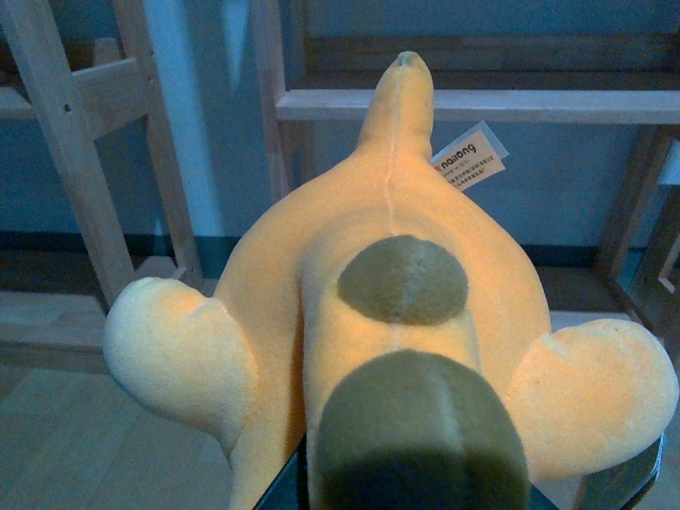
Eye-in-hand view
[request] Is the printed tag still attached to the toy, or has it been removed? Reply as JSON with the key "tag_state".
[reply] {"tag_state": "attached"}
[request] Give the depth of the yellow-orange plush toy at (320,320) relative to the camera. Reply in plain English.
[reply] It's 2.9 inches away.
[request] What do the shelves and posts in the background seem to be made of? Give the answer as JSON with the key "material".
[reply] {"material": "wood"}
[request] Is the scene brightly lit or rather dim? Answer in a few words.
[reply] Rather dim, with a bluish cast
